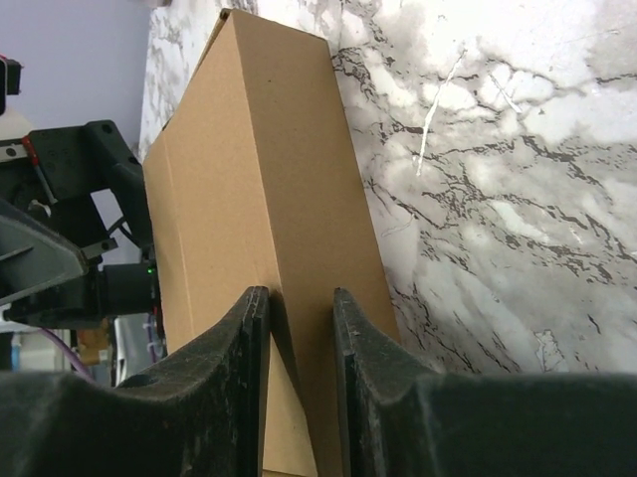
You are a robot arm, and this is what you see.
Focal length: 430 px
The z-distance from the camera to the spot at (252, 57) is 17 centimeters.
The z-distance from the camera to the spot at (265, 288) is 14 centimeters.
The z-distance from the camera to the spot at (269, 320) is 11 centimeters.
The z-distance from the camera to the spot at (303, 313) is 14 centimeters.
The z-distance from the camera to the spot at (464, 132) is 14 centimeters.
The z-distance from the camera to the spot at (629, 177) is 10 centimeters.
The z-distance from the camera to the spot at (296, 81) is 18 centimeters.
